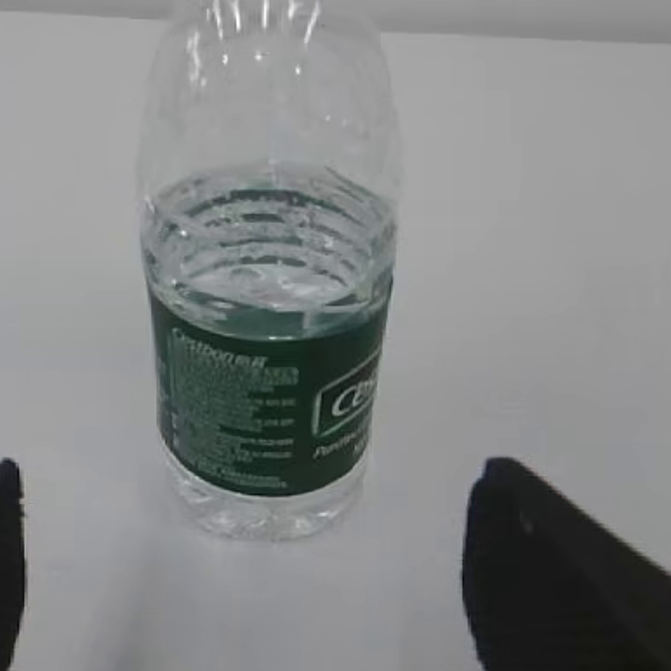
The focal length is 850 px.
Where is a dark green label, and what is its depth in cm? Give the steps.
Location: (263, 416)
Opposite edges: (159, 394), (371, 403)
Size in pixels = √((371 − 159)² + (403 − 394)²) = 212 px
Real size ≈ 5.3 cm
Distance from the camera = focal length × real size / size in pixels = 850 × 5.3 / 212 = 21.2 cm
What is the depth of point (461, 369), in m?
0.289
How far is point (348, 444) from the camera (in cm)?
21.4
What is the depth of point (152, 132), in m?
0.414
